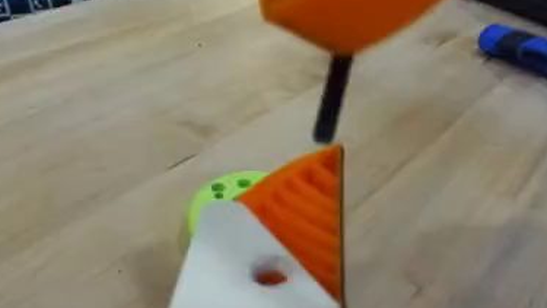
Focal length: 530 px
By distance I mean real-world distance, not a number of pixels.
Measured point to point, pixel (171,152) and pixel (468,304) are 26.1 cm apart.
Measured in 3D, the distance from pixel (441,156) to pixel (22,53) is 42.8 cm.
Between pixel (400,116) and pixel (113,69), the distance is 29.1 cm.
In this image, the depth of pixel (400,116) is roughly 51.8 cm.
